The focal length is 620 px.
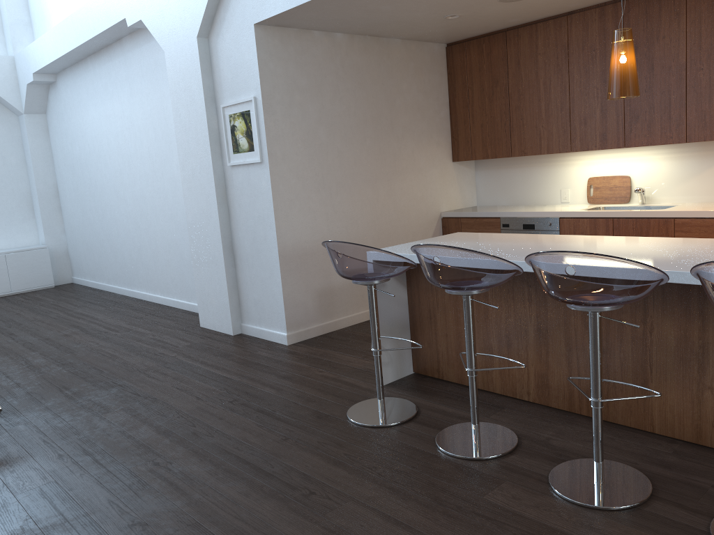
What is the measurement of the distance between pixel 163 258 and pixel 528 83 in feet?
14.0

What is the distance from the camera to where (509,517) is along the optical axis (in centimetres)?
238

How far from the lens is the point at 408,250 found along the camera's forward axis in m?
3.70

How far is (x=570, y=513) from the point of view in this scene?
2.38 meters

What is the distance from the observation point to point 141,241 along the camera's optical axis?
7.36 meters

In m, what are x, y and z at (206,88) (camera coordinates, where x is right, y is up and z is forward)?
(-1.26, 1.49, 5.17)

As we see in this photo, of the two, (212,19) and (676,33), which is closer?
(676,33)

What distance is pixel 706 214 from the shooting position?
4408 millimetres

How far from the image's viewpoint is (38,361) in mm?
5202

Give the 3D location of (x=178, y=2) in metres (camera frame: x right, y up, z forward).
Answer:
(-1.50, 2.23, 5.20)

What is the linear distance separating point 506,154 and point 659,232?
164 cm

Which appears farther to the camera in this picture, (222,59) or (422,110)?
(422,110)

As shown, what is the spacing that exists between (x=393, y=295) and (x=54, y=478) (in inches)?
75.3

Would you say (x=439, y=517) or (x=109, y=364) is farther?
(x=109, y=364)

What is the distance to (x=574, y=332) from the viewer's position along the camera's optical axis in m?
3.17

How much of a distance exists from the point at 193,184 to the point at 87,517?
3.44 m

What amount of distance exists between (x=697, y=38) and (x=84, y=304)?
22.8 feet

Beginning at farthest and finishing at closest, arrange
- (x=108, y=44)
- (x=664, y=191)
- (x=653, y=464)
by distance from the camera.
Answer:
(x=108, y=44) → (x=664, y=191) → (x=653, y=464)

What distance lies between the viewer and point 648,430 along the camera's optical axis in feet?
9.73

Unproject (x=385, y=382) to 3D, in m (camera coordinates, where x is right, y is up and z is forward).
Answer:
(0.18, -0.73, 3.93)

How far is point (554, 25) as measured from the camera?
5239 millimetres

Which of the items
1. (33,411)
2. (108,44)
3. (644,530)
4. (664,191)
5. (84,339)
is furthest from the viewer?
(108,44)

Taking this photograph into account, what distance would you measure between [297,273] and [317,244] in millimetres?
315
